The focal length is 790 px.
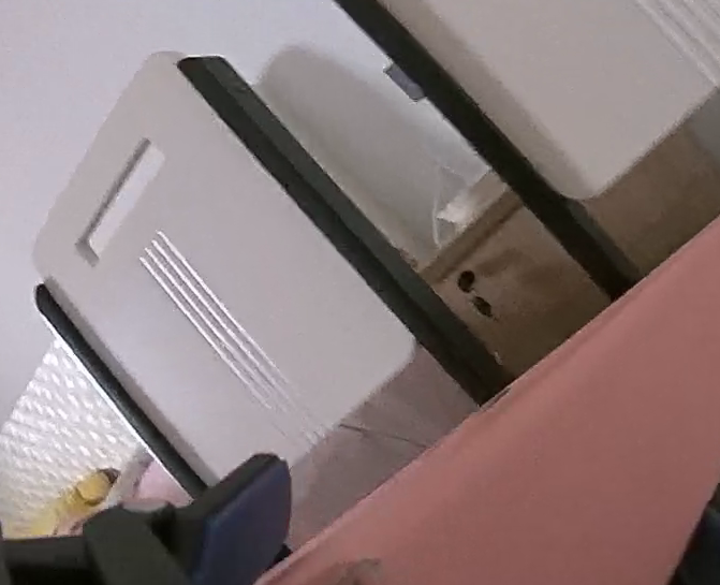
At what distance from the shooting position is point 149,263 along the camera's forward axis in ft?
2.349

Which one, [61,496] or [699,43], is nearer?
[699,43]

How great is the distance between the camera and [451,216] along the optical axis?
121.9 cm

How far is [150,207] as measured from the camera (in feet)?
2.284

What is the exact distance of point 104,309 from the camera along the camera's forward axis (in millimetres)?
760

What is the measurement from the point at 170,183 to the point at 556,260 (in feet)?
1.802

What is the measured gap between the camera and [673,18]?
0.468 meters

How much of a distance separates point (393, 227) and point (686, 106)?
1.080 metres

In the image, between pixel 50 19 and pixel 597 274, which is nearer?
pixel 597 274

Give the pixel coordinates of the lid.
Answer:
(560, 503)

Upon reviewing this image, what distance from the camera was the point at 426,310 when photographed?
1.991ft

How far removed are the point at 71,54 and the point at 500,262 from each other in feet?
3.859

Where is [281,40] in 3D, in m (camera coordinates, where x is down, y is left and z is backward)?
(-0.487, 0.160, -1.505)

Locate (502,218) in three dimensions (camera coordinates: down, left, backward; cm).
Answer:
(-9.7, -18.6, -103.7)

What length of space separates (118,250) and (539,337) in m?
0.581

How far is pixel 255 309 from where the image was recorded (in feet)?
2.224

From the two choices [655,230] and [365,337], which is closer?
[365,337]

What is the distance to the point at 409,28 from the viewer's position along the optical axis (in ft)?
1.793
